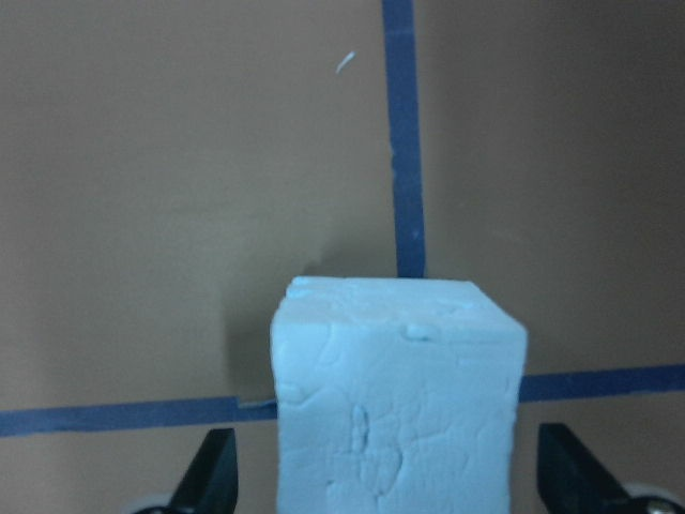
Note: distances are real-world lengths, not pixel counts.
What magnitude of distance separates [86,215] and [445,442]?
0.450 ft

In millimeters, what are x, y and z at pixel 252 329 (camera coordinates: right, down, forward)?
(-36, 26, 179)

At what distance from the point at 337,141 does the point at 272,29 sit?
0.133 feet

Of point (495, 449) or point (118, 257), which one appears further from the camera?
point (118, 257)

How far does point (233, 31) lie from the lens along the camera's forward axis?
0.16 m

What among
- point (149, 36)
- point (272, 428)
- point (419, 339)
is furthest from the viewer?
point (272, 428)

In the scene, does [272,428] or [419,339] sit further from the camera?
[272,428]

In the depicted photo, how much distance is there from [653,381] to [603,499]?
9.8 centimetres

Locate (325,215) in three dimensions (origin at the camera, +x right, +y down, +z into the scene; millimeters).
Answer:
(-9, -14, 171)

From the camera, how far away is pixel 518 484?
191mm

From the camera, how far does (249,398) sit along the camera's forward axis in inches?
7.25

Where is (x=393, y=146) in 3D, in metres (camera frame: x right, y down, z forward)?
(0.014, -0.036, 0.166)

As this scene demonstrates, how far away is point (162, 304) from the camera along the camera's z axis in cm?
17.7

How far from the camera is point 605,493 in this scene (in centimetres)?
10.4

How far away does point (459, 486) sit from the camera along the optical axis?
123mm

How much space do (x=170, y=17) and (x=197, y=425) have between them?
0.463 ft

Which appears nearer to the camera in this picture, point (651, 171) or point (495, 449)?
point (495, 449)

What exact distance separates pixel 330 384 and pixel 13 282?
0.13 m

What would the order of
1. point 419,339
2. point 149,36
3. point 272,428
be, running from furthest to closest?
point 272,428 > point 149,36 > point 419,339

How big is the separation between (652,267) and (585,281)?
23 mm

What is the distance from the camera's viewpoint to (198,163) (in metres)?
0.17

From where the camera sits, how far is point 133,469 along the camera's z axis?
0.19 m

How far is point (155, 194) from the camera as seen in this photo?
0.17m
